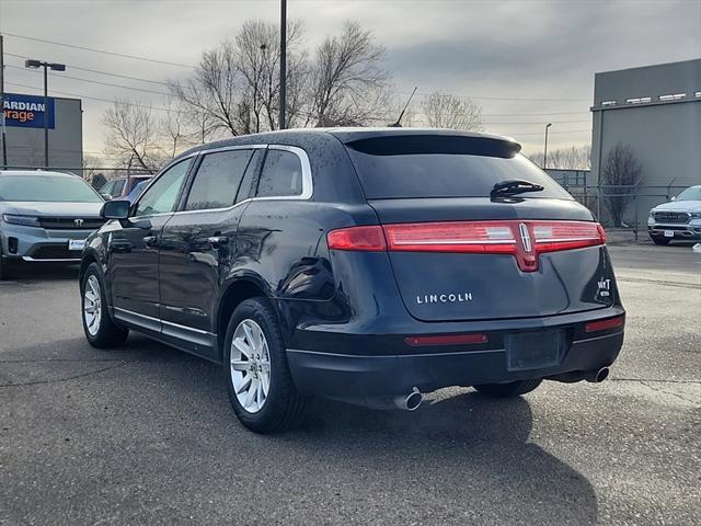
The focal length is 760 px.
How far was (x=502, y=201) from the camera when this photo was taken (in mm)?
3998

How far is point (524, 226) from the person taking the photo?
12.7 ft

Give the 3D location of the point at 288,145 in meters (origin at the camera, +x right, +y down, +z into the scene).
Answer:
(-0.36, -0.69, 4.49)

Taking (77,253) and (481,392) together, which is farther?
(77,253)

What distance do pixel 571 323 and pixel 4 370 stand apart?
4196 mm

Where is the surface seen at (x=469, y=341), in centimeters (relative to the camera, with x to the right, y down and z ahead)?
(57, 37, 365)

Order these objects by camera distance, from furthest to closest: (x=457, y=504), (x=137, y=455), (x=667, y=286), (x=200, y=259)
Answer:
(x=667, y=286) > (x=200, y=259) > (x=137, y=455) > (x=457, y=504)

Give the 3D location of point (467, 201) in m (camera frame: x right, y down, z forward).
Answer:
(0.60, -0.32, 3.94)

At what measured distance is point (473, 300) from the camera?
146 inches

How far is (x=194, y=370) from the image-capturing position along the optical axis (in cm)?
586

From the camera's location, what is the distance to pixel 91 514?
3240 millimetres

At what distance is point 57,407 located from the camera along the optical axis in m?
4.80

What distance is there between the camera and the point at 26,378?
5.54 meters

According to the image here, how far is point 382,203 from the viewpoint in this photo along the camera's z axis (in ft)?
12.6

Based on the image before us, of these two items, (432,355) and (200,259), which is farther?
(200,259)

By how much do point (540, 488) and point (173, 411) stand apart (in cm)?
232

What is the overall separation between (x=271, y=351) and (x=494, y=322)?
3.94 feet

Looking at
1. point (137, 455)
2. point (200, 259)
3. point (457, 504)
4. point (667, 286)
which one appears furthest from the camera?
point (667, 286)

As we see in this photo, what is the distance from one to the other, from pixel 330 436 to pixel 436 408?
0.87 meters

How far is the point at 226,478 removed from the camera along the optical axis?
364 cm

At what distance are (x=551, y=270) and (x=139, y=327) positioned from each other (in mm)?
3286

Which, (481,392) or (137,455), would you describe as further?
(481,392)

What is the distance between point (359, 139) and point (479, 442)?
5.85 ft
